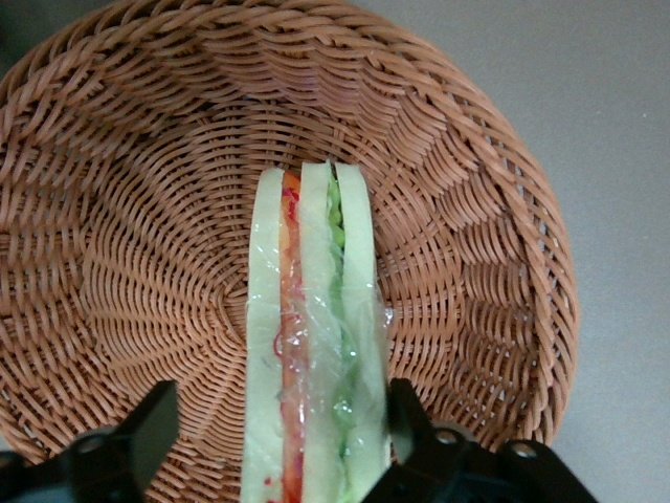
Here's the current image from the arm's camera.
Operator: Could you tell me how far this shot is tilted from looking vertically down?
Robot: ~15 deg
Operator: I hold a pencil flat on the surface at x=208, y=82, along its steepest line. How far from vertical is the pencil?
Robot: ~29 deg
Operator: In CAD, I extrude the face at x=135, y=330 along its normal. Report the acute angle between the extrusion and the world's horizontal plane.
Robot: ~89 deg
